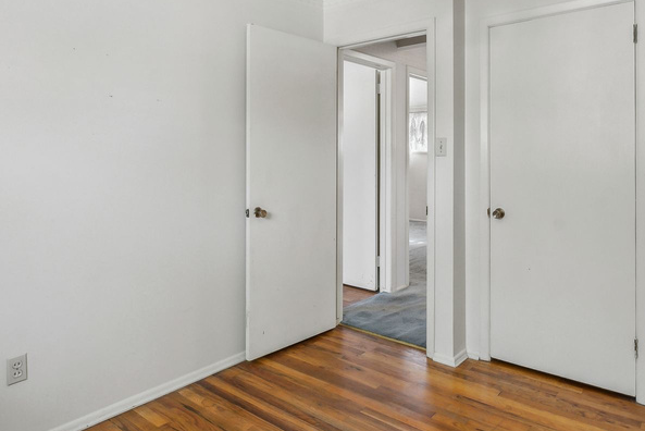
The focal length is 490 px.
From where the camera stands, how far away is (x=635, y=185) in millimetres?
2433

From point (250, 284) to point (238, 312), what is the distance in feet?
0.80

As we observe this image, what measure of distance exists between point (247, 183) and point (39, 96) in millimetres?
1183

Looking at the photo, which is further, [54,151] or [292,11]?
[292,11]

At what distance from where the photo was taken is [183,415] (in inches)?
106

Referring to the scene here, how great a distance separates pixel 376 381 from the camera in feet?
9.64

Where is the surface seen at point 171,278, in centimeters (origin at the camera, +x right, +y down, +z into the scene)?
(-84, 34, 289)

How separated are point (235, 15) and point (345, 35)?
2.71 ft

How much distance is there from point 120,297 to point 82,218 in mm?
464

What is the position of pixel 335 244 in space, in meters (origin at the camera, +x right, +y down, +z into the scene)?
(0.10, 0.20, 3.67)

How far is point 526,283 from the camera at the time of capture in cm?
289

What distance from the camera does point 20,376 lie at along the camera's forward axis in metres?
2.40

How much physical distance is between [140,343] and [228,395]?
0.55 metres

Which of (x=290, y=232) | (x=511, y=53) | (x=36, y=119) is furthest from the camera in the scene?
(x=290, y=232)

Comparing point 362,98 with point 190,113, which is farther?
point 362,98

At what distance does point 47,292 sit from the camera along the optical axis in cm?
244

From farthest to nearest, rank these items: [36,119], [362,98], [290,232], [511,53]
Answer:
[362,98] → [290,232] → [511,53] → [36,119]

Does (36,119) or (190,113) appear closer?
(36,119)

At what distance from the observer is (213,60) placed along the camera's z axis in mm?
2928

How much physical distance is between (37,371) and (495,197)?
254cm

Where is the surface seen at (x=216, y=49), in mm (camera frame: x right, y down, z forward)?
(-635, -1011, 2939)

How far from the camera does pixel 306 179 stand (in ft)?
11.0

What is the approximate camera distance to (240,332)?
3284mm
